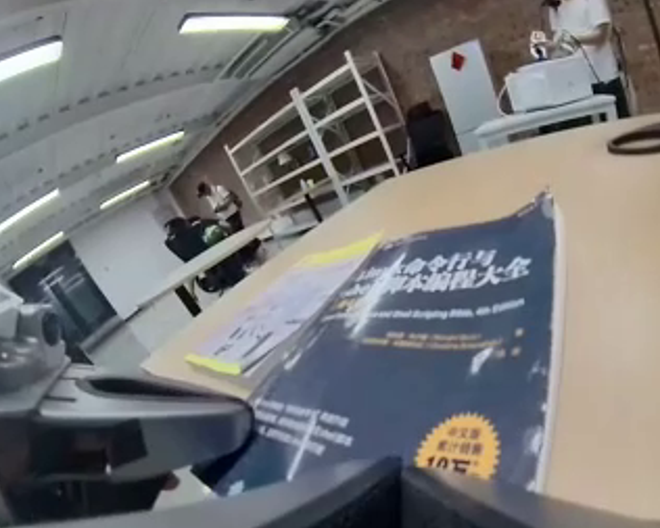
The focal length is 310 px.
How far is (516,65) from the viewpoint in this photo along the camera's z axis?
111.09 inches

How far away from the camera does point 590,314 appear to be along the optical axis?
16.1 cm

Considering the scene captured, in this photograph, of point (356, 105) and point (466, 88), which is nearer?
point (466, 88)

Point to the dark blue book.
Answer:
(420,337)

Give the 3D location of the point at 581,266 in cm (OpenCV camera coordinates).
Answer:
(20.4, -0.4, 20.7)

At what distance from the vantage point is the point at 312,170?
16.370ft

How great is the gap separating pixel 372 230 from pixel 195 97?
218.86 inches

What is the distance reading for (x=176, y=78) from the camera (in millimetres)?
3910

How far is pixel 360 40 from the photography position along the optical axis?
150.82 inches

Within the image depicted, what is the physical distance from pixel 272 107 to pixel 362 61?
2120 mm

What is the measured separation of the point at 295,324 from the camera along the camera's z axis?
309 millimetres

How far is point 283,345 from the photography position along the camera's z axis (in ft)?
0.950

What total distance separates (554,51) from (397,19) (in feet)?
8.804

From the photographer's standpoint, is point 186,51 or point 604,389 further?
point 186,51

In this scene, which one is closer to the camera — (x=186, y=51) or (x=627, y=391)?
(x=627, y=391)

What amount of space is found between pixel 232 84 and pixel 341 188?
2.789 meters

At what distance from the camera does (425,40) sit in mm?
3335

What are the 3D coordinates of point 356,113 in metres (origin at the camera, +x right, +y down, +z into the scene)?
(0.316, -2.148, 4.352)
